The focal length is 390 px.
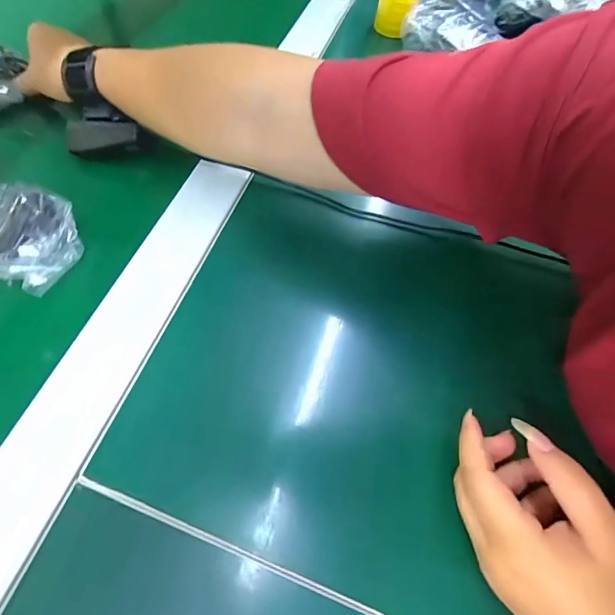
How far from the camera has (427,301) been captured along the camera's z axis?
0.384 m

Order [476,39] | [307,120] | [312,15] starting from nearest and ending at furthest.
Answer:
[307,120] < [476,39] < [312,15]

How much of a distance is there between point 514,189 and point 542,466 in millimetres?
147

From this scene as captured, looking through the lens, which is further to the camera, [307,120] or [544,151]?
[307,120]

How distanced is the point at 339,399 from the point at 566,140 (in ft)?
1.202

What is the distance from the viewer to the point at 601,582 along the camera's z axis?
0.187 m

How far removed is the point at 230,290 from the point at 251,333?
7.0 cm

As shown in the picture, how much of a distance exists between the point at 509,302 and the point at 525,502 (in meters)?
0.157

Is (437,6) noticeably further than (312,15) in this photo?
No

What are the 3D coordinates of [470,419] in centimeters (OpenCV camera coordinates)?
(9.6, 6.4, 24.6)

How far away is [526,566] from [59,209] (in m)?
0.358

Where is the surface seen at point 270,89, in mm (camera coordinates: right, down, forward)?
(-25, -145, 240)

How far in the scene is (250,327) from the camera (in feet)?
1.903

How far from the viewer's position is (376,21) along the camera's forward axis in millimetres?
437

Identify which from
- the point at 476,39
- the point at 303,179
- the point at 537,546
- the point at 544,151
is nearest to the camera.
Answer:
the point at 544,151

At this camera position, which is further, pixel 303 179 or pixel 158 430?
pixel 158 430

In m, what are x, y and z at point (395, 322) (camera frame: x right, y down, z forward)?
(0.090, 0.012, 0.411)

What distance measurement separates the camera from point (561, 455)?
0.224 metres

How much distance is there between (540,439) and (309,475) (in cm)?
35.0

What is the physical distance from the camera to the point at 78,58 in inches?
11.62

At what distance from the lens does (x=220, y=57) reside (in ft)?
0.801

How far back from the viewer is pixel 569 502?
0.213m

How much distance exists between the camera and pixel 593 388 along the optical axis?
9.65 inches
